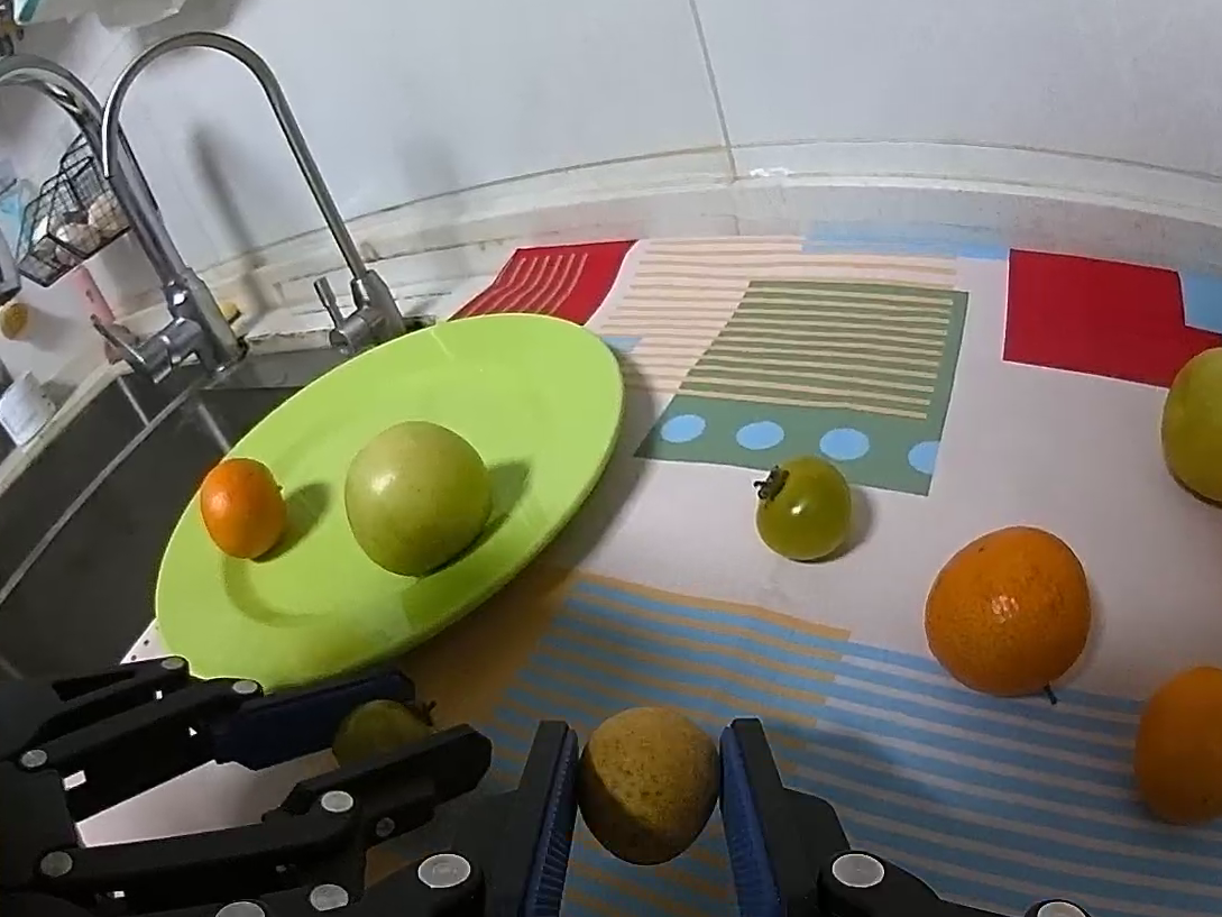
Q: Give a pixel on a patterned cloth, and its distance along the optical axis in centimetres. (Use 'null' if it's out of view.)
A: column 862, row 342, 27 centimeters
Q: Locate a yellow-brown fruit and estimate the distance from the camera (centimetres). (Use 'null' if it's out of view.)
A: column 649, row 785, 11 centimeters
Q: Confirm or deny: the green tomato near column 802, row 510 is wider than 1.3 centimeters. (Use 'null' if it's out of view.)
A: yes
